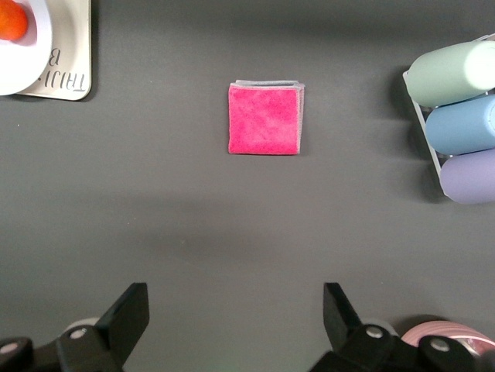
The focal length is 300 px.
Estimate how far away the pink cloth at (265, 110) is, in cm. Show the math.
True span: about 12.0 cm
Endpoints: (265, 154), (266, 82)
Span in the image = sqrt((266 - 265)^2 + (154 - 82)^2) = 72 px
Depth = focal length * true span / span in the image = 300 * 12.0 / 72 = 50.0 cm
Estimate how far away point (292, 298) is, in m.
0.579
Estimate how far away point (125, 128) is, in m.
0.543
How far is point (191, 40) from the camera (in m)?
0.502
